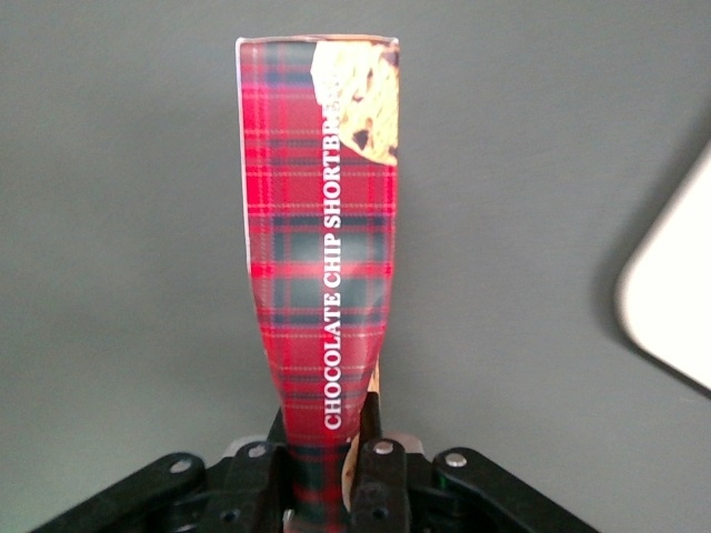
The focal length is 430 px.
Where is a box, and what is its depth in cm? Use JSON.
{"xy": [322, 233], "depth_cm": 11.1}
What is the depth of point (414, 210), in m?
0.217
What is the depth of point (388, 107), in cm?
10.6
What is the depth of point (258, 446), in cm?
11.7
